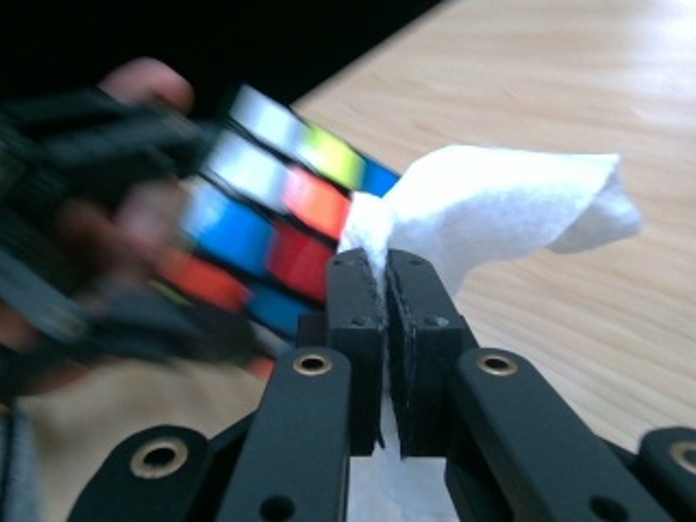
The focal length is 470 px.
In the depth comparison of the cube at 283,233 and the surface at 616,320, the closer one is the cube at 283,233.
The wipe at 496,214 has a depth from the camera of 0.127m.
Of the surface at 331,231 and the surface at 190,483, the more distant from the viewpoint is the surface at 331,231.
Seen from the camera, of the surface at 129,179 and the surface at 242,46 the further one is the surface at 242,46.
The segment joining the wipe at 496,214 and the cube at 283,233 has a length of 0.060m.
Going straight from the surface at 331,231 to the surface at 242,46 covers 0.894m.
